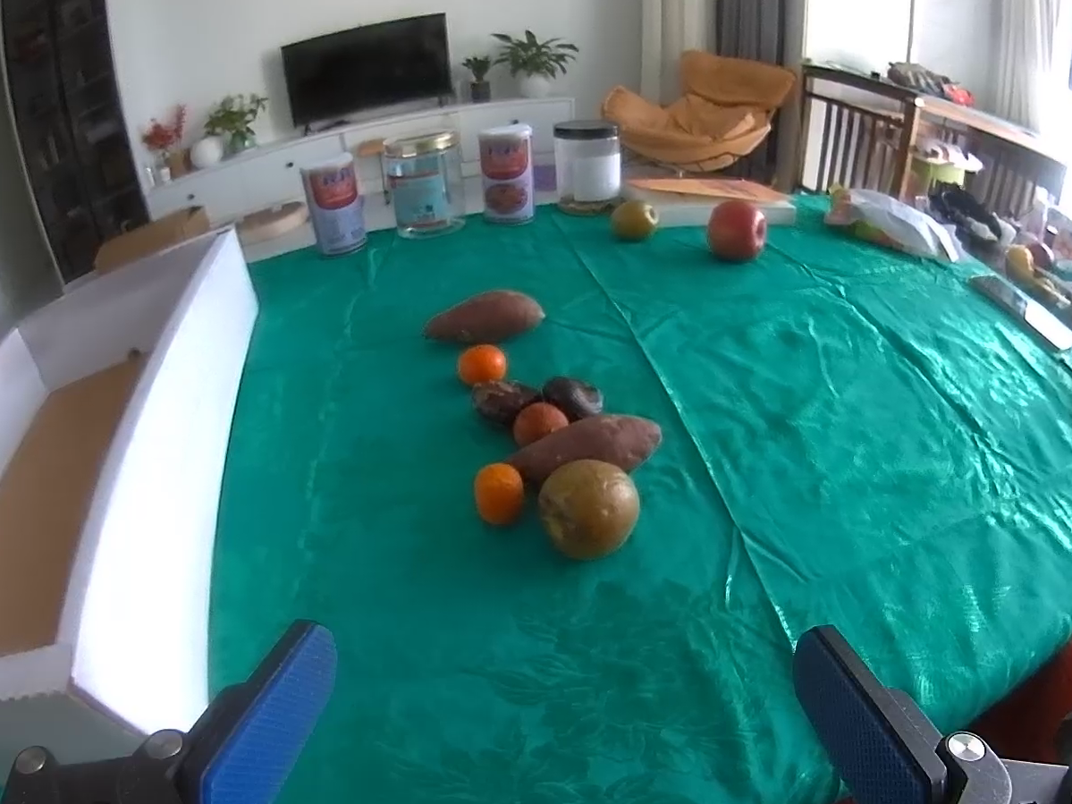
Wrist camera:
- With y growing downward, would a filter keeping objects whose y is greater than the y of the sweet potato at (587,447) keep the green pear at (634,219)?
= no
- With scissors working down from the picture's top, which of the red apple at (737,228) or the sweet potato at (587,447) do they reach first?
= the red apple
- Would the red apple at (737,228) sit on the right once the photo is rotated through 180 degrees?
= no
